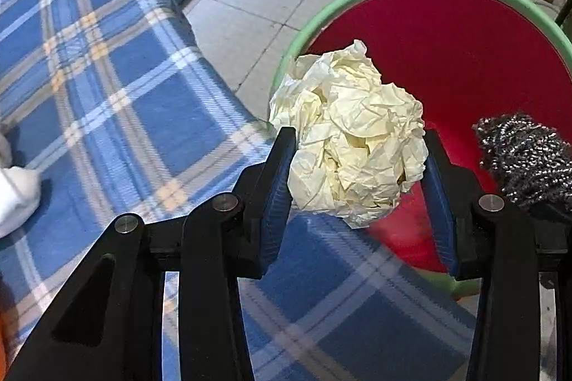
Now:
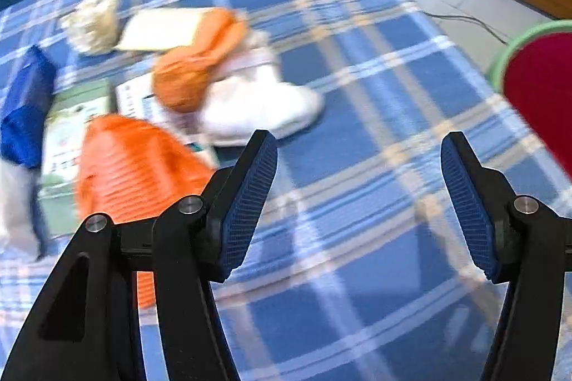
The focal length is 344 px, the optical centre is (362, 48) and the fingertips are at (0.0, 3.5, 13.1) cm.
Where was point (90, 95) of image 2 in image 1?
out of view
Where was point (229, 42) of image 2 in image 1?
out of view
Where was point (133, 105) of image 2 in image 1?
out of view
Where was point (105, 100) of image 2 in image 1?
out of view
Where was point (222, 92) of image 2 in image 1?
out of view
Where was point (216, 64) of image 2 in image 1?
out of view
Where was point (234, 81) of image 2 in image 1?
out of view
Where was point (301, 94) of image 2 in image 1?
[9, 180]
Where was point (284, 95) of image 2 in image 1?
out of view
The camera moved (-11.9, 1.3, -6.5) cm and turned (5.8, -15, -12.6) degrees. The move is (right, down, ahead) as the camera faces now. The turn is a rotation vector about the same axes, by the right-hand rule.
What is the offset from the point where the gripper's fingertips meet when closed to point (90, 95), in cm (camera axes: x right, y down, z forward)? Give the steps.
In image 1: out of view, so can't triangulate
Depth ≈ 17.3 cm
Right of the camera ≈ -18.0 cm
Down from the camera ≈ 3.1 cm
From the fingertips = (right, down, depth) - fingertips = (-18.0, 3.1, 17.3) - (0.0, 3.5, 13.1) = (-18.0, -0.4, 4.2) cm
Between the fingers? no
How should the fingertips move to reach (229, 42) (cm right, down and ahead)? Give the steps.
In image 1: out of view, so can't triangulate
Depth ≈ 17.5 cm
Right of the camera ≈ -7.1 cm
Down from the camera ≈ -0.3 cm
From the fingertips = (right, down, depth) - fingertips = (-7.1, -0.3, 17.5) - (0.0, 3.5, 13.1) = (-7.1, -3.8, 4.4) cm
Between the fingers? no
